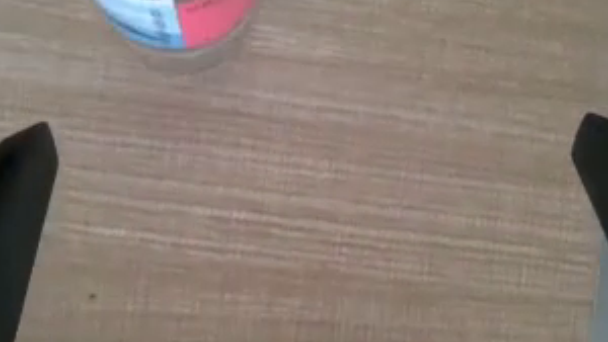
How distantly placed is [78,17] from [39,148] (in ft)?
0.59

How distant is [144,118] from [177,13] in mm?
100

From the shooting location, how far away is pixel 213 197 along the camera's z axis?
282 mm

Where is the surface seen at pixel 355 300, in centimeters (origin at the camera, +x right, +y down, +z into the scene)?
(2.2, 5.6, 29.0)

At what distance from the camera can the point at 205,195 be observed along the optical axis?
0.28 m

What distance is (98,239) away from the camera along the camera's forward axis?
27.3 centimetres

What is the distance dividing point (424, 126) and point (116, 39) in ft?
0.46

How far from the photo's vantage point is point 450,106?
301 millimetres

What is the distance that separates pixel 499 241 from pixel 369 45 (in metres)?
0.10

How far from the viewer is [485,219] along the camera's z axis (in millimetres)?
301

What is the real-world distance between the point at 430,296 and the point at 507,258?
39 mm

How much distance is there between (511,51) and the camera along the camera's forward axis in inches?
12.06

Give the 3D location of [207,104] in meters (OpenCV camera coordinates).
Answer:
(-0.042, -0.029, 0.284)

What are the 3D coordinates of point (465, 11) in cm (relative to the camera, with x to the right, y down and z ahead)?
(7.2, -7.3, 30.5)

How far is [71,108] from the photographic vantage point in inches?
10.77

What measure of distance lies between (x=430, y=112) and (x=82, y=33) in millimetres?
156

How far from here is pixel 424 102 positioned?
30.0 cm

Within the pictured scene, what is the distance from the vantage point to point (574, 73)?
30.8 cm
